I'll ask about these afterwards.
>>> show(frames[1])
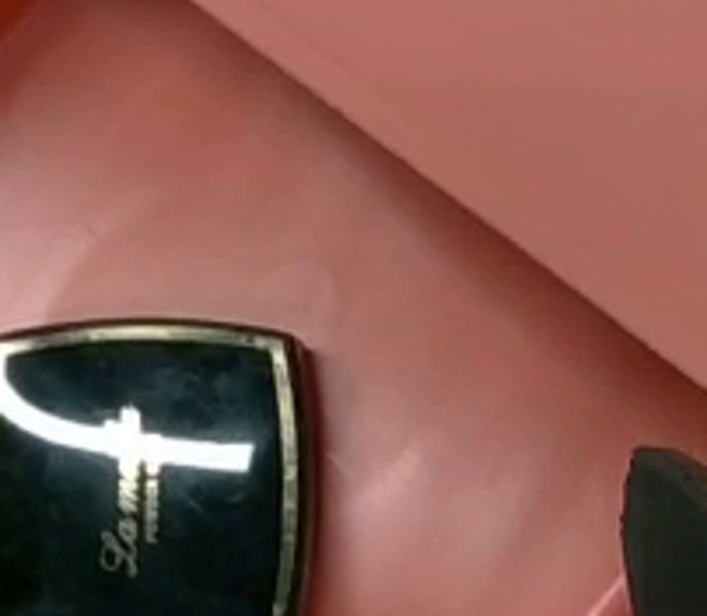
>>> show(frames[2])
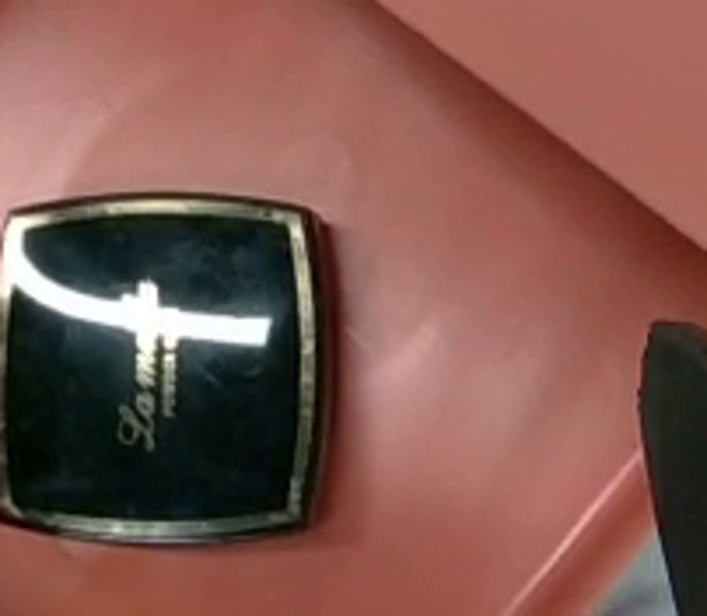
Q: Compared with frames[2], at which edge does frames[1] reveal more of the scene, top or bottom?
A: top
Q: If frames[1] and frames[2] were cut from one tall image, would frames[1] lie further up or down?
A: up
